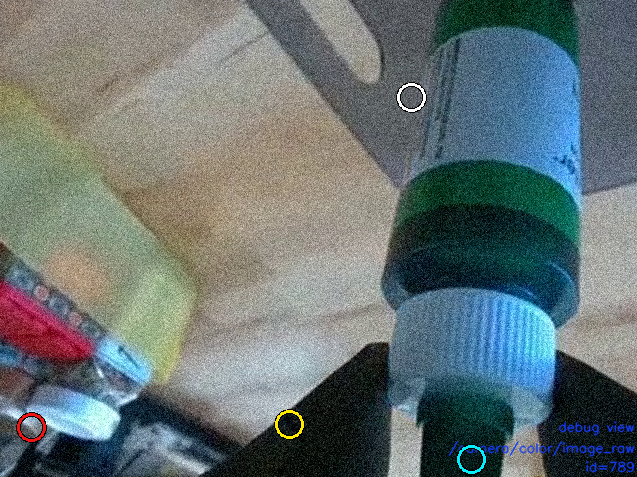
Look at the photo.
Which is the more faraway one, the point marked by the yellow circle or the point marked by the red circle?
The point marked by the red circle
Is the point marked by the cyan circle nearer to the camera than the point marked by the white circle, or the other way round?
The point marked by the cyan circle
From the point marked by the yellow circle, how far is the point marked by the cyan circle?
2.7 cm
